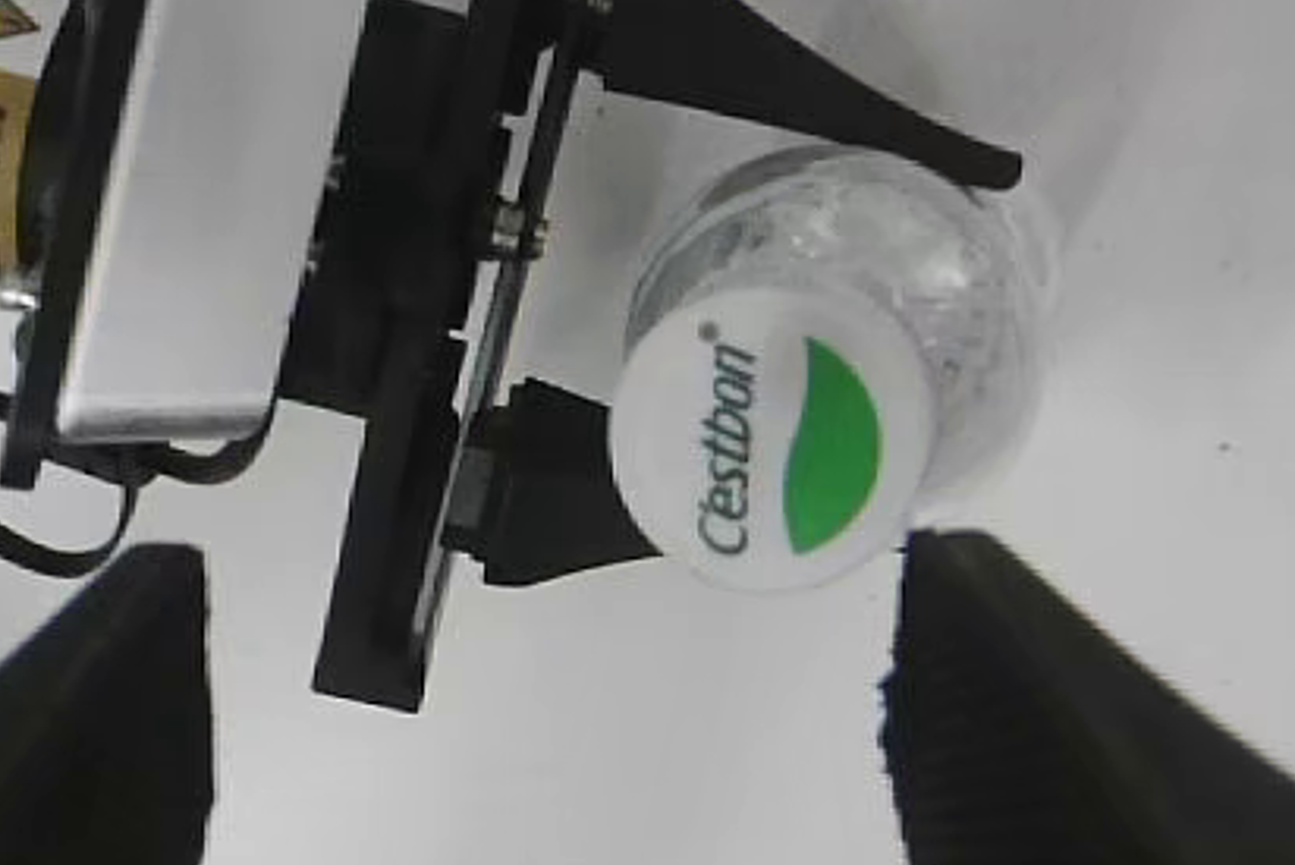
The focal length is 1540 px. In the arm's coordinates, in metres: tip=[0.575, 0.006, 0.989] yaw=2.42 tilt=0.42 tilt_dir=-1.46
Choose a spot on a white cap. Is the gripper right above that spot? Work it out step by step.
White cap: at (774, 416)
Spot straight below the gripper: (650, 541)
Offset right in the image ≈ 0.012 m
Offset up in the image ≈ 0.013 m
Image right, in the arm's axes = (cos(yaw), sin(yaw)) = (cos(2.42), sin(2.42)) = (-0.751, 0.661)
Image up, in the arm's axes = (-sin(yaw), cos(yaw)) = (-0.661, -0.751)
Move = offset right · image right + offset up · image up = 0.012 · (-0.751, 0.661) + 0.013 · (-0.661, -0.751) = (-0.018, -0.002) m
New position = tip + move = (0.575, 0.006) + (-0.018, -0.002) = (0.557, 0.004) m
Length of the move = √((-0.018)² + (-0.002)²) = 0.018 m
Lined up (within 0.02 m)? 0.018 < 0.02, so yes
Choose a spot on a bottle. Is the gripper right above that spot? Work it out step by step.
Bottle: at (831, 325)
Spot straight below the gripper: (650, 541)
Offset right in the image ≈ 0.016 m
Offset up in the image ≈ 0.022 m
Image right, in the arm's axes = (cos(yaw), sin(yaw)) = (cos(2.42), sin(2.42)) = (-0.751, 0.661)
Image up, in the arm's axes = (-sin(yaw), cos(yaw)) = (-0.661, -0.751)
Move = offset right · image right + offset up · image up = 0.016 · (-0.751, 0.661) + 0.022 · (-0.661, -0.751) = (-0.027, -0.006) m
New position = tip + move = (0.575, 0.006) + (-0.027, -0.006) = (0.548, 0.000) m
Length of the move = √((-0.027)² + (-0.006)²) = 0.028 m
Lined up (within 0.02 m)? 0.028 ≥ 0.02, so no
